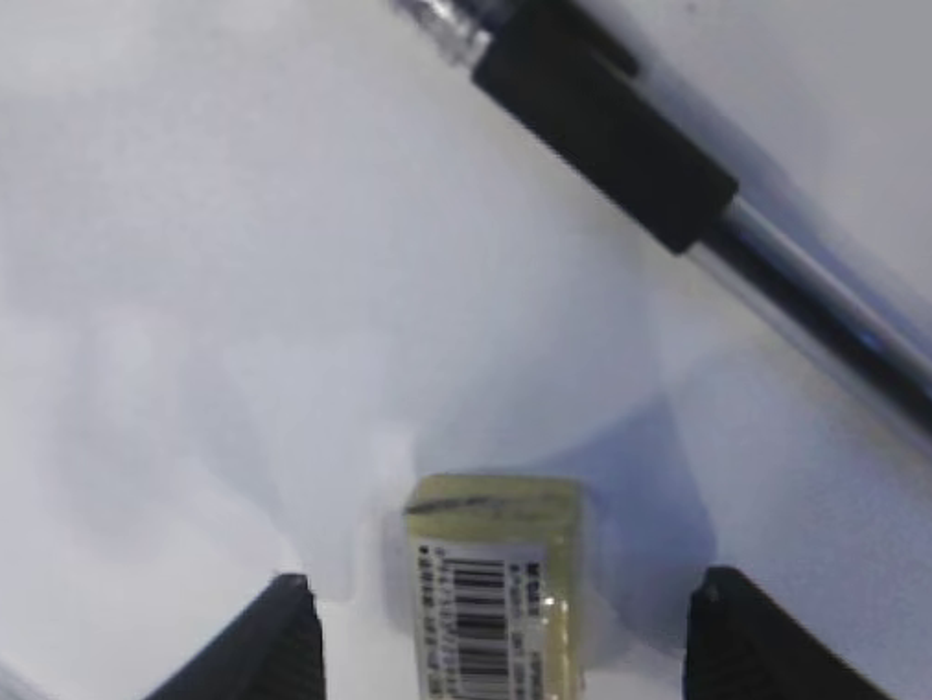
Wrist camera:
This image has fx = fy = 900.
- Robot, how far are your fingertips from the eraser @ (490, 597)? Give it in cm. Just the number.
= 0.2
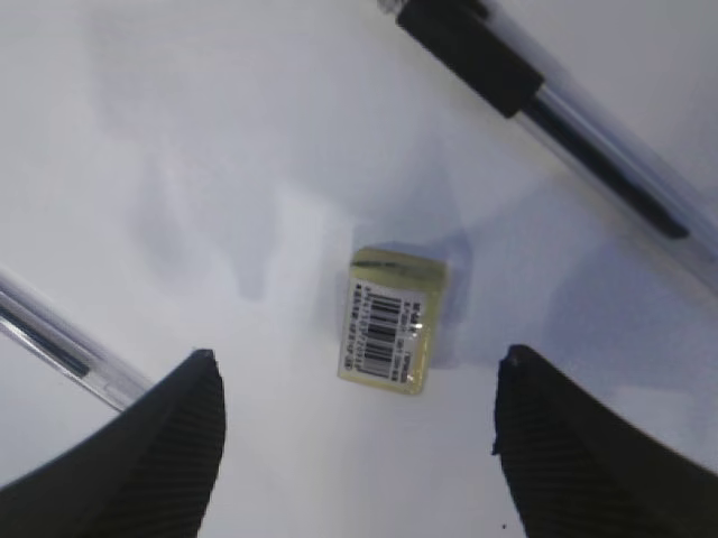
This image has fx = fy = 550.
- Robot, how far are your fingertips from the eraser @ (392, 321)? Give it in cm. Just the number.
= 1.4
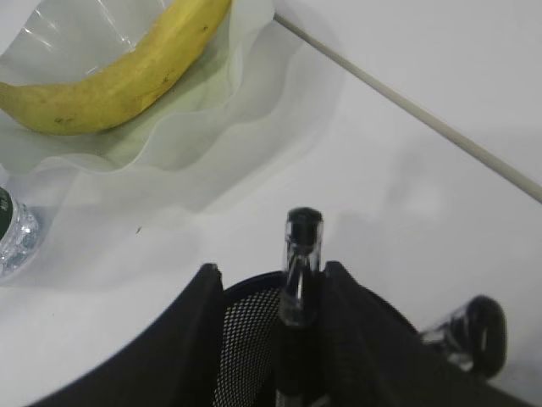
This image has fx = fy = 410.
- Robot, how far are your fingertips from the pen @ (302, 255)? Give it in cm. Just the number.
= 2.0
